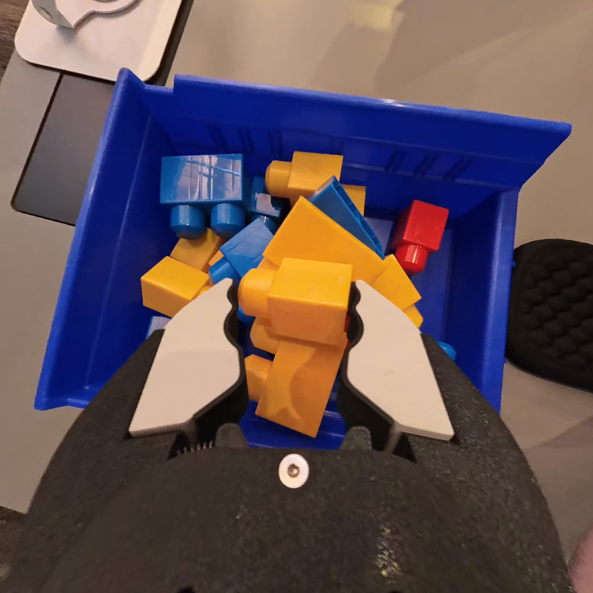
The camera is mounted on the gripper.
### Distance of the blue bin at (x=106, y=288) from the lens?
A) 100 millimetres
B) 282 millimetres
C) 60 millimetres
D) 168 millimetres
D)

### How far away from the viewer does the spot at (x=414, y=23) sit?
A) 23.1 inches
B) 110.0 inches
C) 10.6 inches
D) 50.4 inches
C)

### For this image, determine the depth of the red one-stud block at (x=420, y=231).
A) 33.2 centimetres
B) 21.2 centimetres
B)

